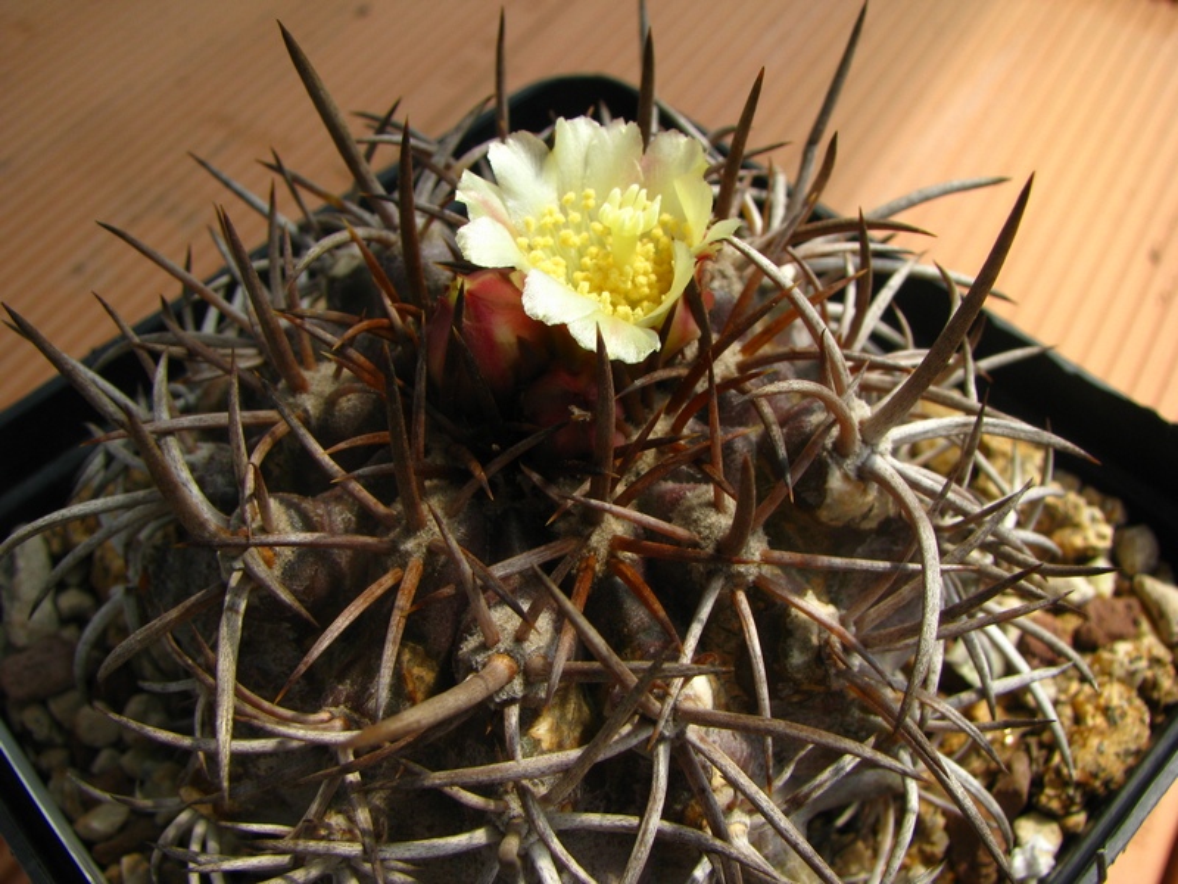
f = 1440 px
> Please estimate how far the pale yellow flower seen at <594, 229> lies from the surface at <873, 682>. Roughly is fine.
Roughly 46 mm
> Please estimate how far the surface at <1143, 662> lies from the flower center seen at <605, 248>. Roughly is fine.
Roughly 87 mm
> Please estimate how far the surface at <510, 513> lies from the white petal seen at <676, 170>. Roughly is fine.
Roughly 33 mm
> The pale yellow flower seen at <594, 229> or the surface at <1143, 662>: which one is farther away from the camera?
The surface at <1143, 662>
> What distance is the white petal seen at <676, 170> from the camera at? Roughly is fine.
Roughly 122 mm
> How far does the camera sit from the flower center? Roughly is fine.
Roughly 121 mm
